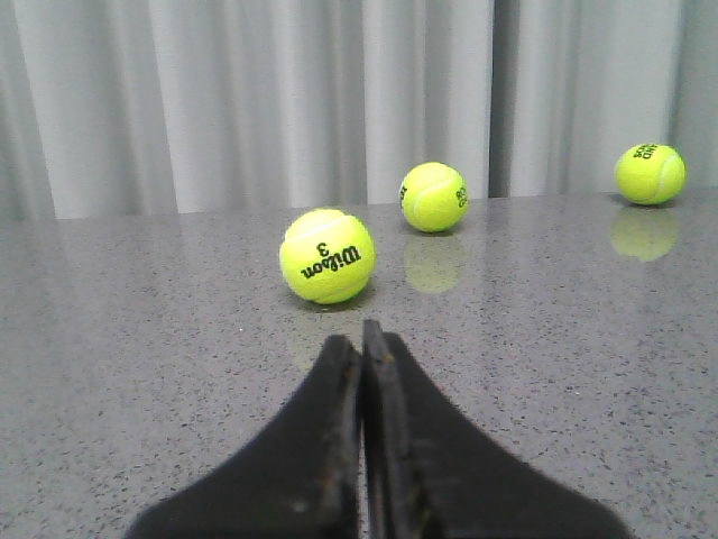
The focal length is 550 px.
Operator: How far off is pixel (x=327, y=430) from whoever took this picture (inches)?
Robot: 3.1 inches.
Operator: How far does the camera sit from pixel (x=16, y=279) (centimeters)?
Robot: 48.3 centimeters.
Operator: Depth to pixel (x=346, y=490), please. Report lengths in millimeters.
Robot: 68 millimeters.
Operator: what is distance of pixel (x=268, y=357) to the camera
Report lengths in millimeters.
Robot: 331 millimeters.
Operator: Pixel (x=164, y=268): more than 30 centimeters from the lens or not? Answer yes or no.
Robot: Yes.
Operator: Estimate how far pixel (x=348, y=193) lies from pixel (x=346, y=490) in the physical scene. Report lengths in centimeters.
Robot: 62.9 centimeters.
